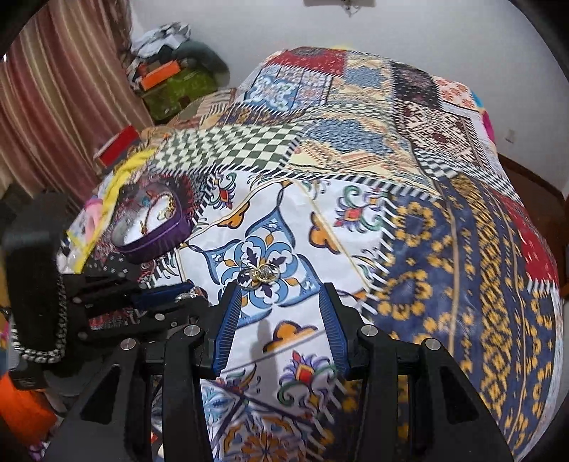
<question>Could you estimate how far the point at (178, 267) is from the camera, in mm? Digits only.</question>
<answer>203</answer>
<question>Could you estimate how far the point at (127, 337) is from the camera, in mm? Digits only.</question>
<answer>106</answer>
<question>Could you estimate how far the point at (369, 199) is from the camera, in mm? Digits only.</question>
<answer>185</answer>
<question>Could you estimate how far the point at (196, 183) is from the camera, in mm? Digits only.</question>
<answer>267</answer>
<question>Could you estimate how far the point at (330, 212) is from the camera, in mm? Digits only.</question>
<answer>191</answer>
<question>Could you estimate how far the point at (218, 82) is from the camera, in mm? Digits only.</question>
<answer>1451</answer>
